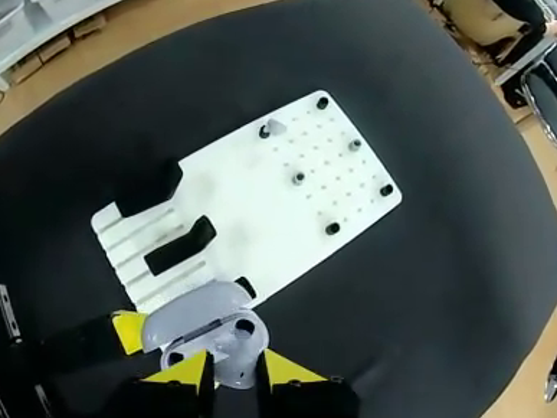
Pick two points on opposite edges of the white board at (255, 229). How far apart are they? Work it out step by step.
True size ≈ 15.8 cm
Opposite edges: (205, 147), (289, 284)
Apparent size = √((289 − 205)² + (284 − 147)²) = 161 px
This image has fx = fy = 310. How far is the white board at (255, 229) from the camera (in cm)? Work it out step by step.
Depth = focal length × true size ÷ apparent size = 310 × 15.8 ÷ 161 = 30.4 cm
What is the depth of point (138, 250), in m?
0.277
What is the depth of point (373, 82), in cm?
33.4
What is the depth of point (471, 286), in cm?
30.4
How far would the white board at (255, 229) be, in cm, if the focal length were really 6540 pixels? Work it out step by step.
Depth = focal length × true size ÷ apparent size = 6540 × 15.8 ÷ 161 = 641.8 cm
